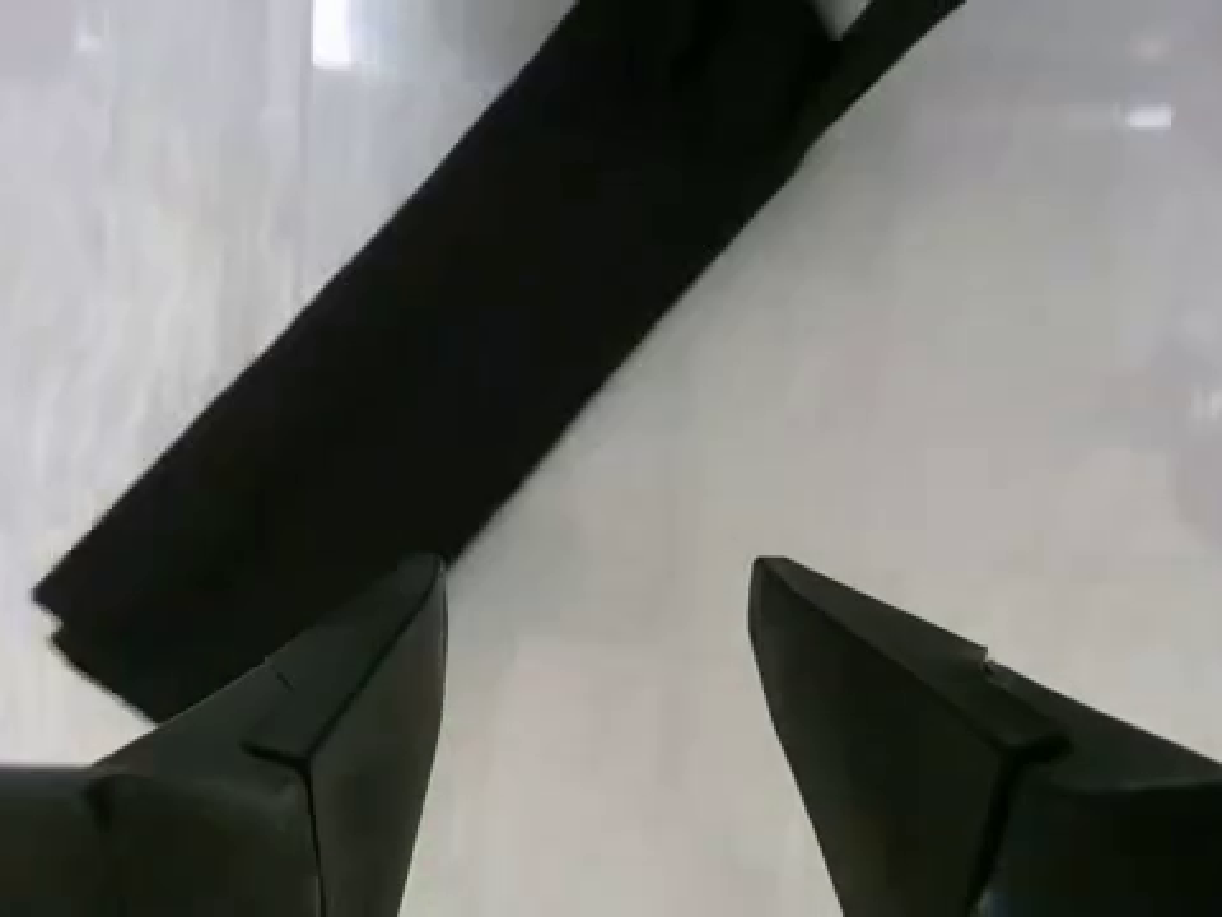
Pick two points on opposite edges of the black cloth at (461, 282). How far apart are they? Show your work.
Real size ≈ 6.5 cm
Endpoints: (392, 218), (586, 398)
Apparent size = √((586 - 392)² + (398 - 218)²) = 265 px
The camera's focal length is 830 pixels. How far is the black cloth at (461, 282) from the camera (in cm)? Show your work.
Distance from the camera = focal length × real size / apparent size = 830 × 6.5 / 265 = 20.4 cm
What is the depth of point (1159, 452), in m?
0.223
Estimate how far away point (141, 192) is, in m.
0.198
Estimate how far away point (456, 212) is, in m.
0.202
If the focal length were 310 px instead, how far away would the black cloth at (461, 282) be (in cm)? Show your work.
Distance from the camera = focal length × real size / apparent size = 310 × 6.5 / 265 = 7.6 cm
